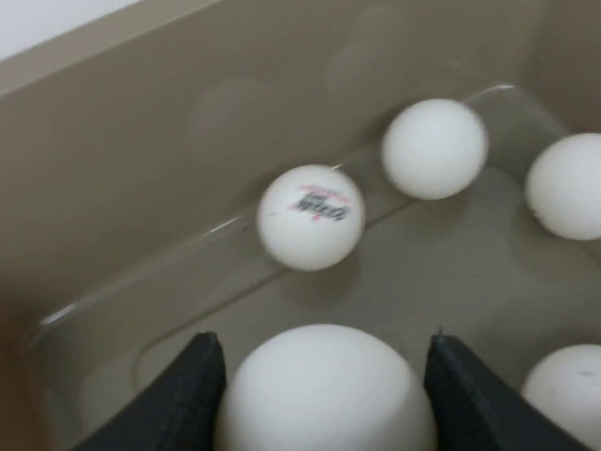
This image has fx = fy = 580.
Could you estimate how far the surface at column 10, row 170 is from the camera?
approximately 7.0 inches
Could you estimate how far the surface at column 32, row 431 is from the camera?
approximately 7.8 inches
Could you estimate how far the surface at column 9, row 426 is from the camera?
approximately 7.4 inches
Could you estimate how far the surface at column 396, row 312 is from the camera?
approximately 8.8 inches
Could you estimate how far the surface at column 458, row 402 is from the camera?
approximately 3.8 inches
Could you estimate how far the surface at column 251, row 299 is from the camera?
approximately 9.1 inches
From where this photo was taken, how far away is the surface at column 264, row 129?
approximately 8.7 inches
